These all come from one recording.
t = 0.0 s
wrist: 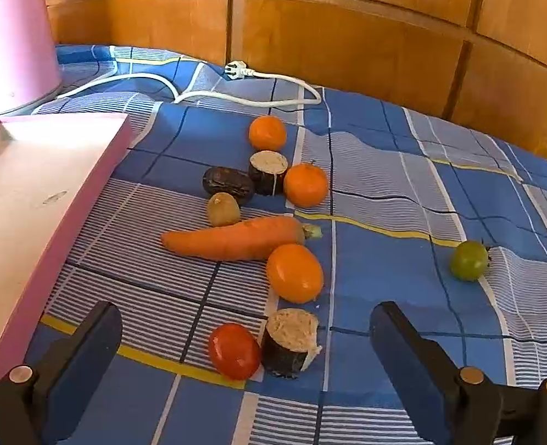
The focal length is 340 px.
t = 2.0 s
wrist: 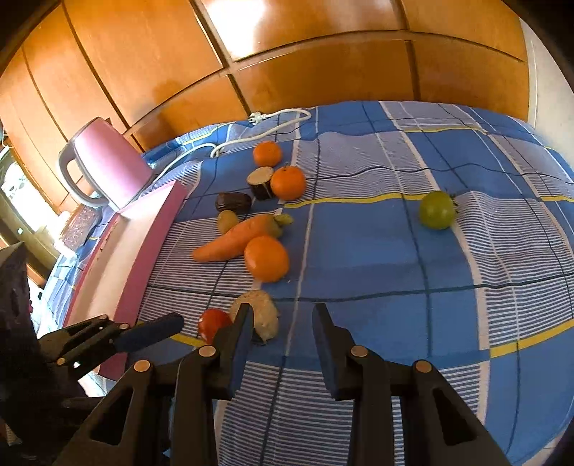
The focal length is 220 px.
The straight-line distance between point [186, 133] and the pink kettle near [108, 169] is 9 inches.
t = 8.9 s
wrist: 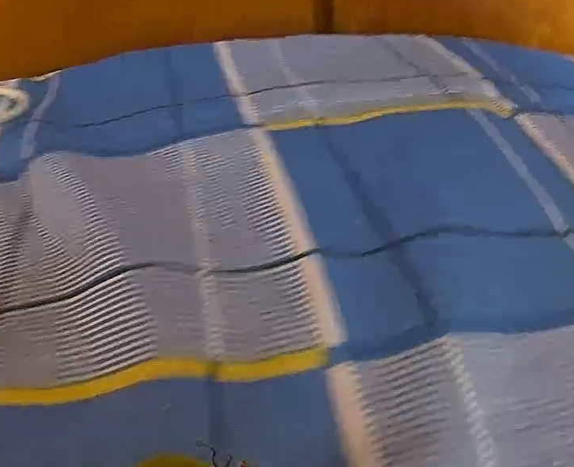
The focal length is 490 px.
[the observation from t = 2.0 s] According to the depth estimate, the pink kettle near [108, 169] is 14 inches from the camera.
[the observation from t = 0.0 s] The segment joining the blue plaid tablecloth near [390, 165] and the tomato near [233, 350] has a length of 11 inches.
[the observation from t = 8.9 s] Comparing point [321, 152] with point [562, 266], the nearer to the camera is point [562, 266].
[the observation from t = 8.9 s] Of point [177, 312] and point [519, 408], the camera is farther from point [177, 312].
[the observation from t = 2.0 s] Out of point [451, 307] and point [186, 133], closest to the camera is point [451, 307].
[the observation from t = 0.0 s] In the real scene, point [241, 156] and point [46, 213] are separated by 8 inches, point to point.
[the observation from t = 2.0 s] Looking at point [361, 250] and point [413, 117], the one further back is point [413, 117].
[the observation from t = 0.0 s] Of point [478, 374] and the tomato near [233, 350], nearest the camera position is point [478, 374].
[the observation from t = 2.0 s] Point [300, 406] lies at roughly 4 inches from the camera.
